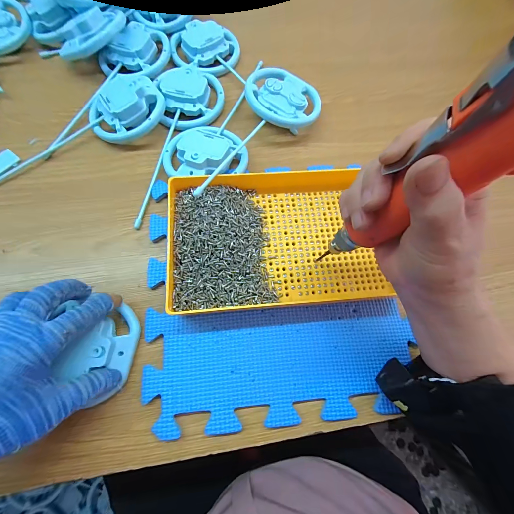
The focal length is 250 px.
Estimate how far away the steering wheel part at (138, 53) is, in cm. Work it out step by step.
Edge pixels: (97, 54), (170, 54)
Real span ≈ 10.5 cm
Span in pixels = 170 − 97 = 73 px
Depth = focal length × real span / span in pixels = 250 × 10.5 / 73 = 36.0 cm
